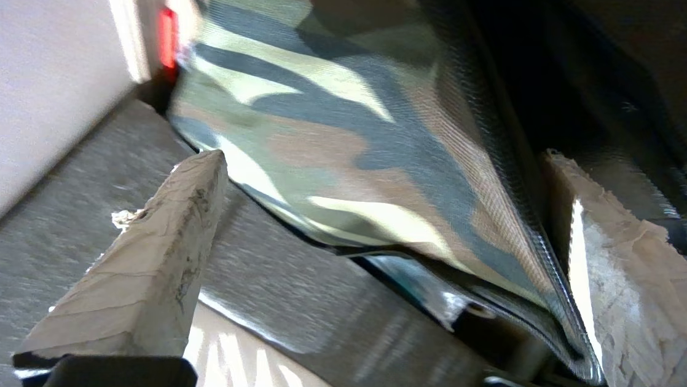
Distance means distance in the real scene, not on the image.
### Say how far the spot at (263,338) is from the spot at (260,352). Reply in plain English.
About 23 millimetres apart.

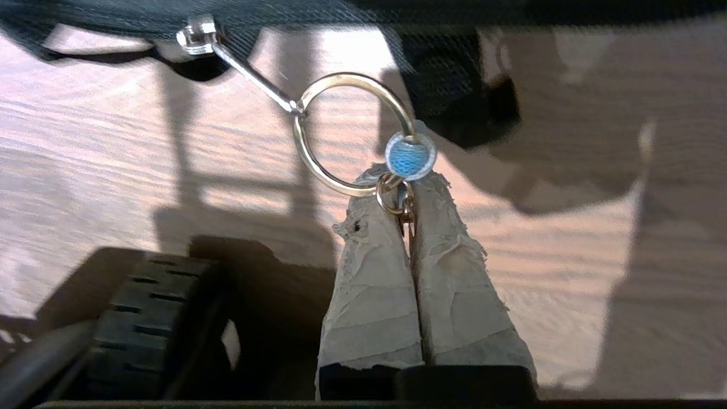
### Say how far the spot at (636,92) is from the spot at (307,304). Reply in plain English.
About 328 millimetres apart.

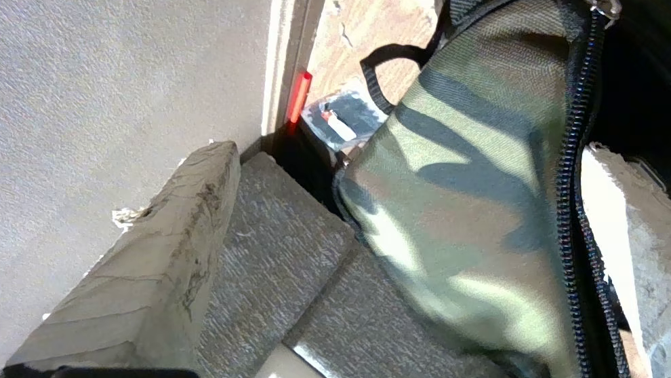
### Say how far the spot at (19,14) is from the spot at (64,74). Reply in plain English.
About 62 millimetres apart.

